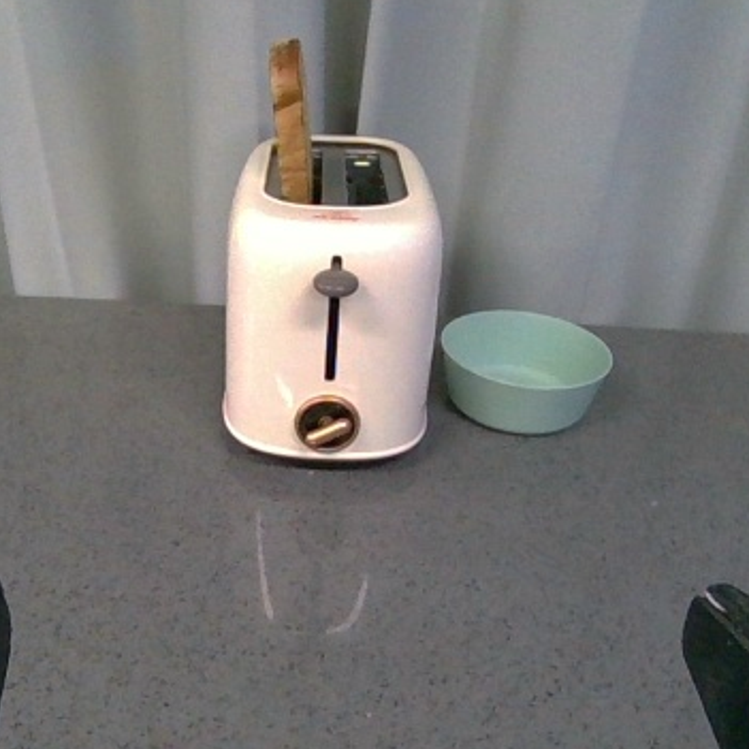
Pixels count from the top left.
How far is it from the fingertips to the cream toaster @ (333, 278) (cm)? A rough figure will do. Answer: 37
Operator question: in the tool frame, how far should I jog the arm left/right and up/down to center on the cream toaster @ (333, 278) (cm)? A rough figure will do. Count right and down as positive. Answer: 3, 9
